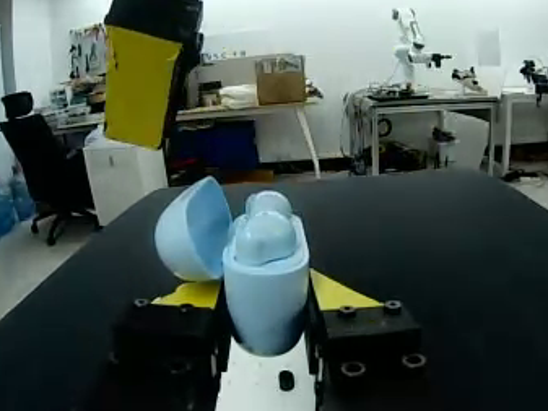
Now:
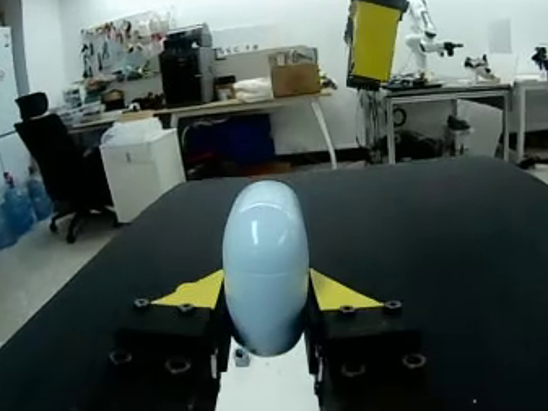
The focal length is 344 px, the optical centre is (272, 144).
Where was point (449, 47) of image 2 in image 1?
[437, 59]
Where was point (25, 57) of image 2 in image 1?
[13, 55]
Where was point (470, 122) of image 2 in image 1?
[456, 134]
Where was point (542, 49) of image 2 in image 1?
[530, 62]
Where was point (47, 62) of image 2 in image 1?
[35, 61]
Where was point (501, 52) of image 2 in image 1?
[489, 65]
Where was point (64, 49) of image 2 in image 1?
[52, 49]
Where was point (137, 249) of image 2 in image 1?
[113, 253]
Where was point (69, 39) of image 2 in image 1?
[57, 39]
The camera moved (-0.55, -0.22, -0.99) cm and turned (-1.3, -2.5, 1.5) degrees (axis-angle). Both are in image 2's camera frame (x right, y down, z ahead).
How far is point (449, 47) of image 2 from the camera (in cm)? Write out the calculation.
Match in image 1: (437, 59)
Lens distortion: too large to triangulate
Estimated depth ≈ 231.2 cm
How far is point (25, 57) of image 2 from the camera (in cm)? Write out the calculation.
Match in image 1: (13, 55)
Lens distortion: too large to triangulate
Estimated depth ≈ 273.8 cm
